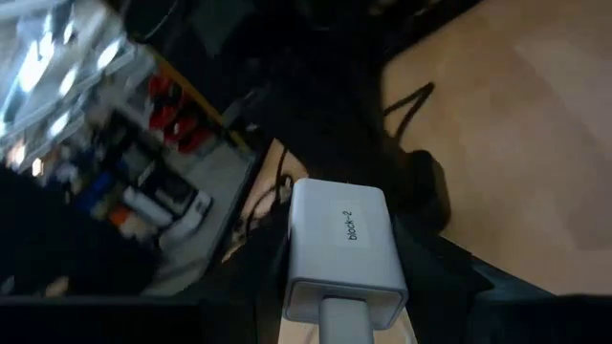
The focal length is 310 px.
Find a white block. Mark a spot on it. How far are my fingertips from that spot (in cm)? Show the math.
Where the fingertips would meet: pixel (337, 229), depth ≈ 11.0 cm
White block: pixel (346, 250), depth ≈ 9.0 cm
Ahead = object depth - fingertip depth = 9.0 - 11.0 = -2.0 cm
Right of the fingertips ≈ 0.1 cm
Down from the fingertips ≈ 0.3 cm
Distance = √(ahead² + right² + down²) = √((-2.0)² + 0.1² + 0.3²) = 2.0 cm
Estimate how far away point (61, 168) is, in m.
3.088
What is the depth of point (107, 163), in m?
2.837
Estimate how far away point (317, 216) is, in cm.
10.0
